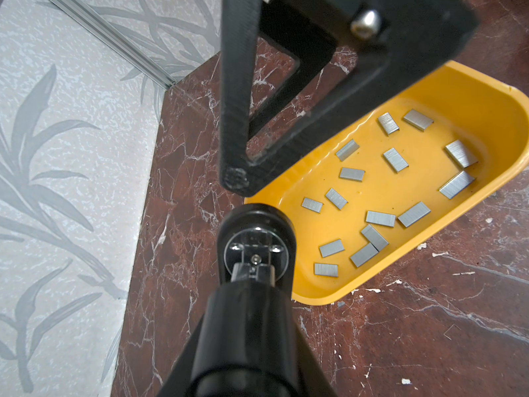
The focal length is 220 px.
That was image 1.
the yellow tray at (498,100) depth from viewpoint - 7.5 inches.
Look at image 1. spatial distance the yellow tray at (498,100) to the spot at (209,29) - 24.6 inches.
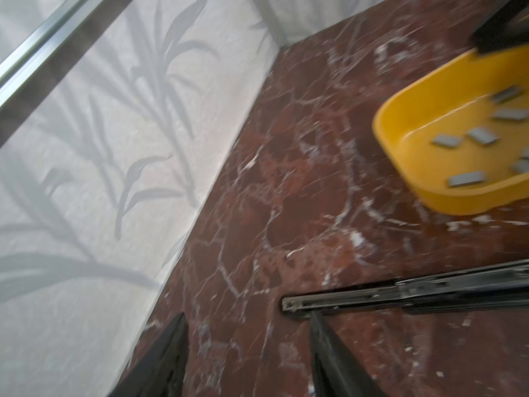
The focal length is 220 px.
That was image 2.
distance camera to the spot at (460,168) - 11.2 inches.
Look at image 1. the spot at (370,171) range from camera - 11.0 inches.
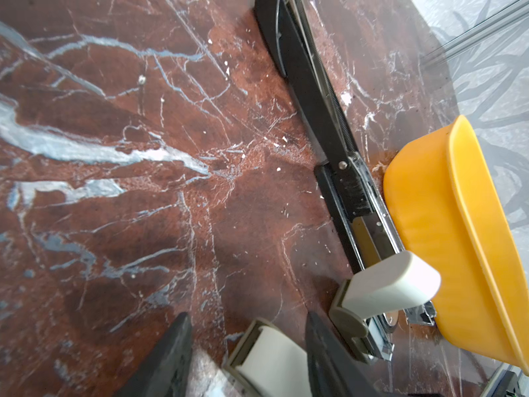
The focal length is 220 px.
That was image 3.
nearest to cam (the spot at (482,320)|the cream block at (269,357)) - The cream block at (269,357).
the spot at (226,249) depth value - 4.9 inches.
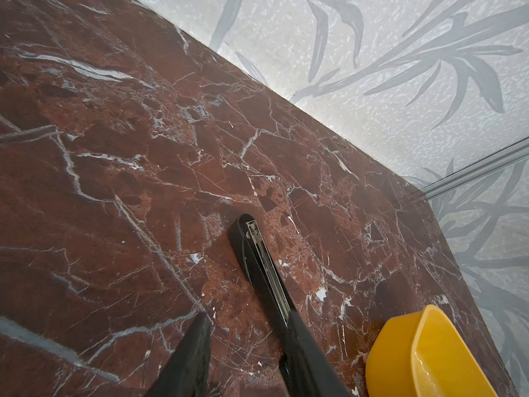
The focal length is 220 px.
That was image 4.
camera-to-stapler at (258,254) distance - 9.0 inches.
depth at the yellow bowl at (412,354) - 9.5 inches.
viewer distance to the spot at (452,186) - 30.2 inches.
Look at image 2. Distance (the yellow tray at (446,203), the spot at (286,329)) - 9.1 inches.
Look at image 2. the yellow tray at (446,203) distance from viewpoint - 9.3 inches.
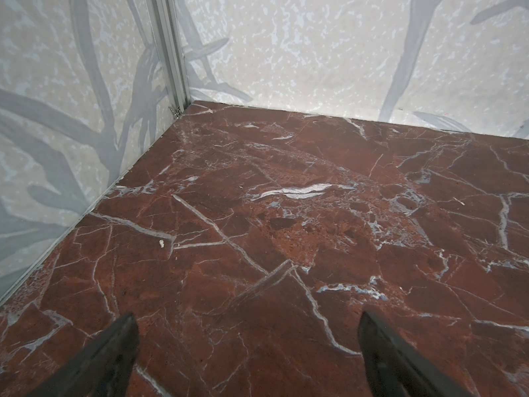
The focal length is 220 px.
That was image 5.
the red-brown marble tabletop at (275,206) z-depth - 9.8 inches.
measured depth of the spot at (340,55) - 14.4 inches.
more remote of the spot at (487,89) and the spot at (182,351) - The spot at (487,89).
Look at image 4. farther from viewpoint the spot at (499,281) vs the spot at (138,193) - The spot at (499,281).
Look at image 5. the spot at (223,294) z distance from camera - 7.2 inches.
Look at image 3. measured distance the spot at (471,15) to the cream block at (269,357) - 36.3 inches.
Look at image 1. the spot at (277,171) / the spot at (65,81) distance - 26.2 inches.
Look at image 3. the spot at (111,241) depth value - 3.6 inches.
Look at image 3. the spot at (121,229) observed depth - 3.7 inches.
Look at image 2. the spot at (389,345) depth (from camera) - 9.5 inches.
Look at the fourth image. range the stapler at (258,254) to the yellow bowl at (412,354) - 7.3 inches.
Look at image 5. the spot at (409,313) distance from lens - 7.2 inches.
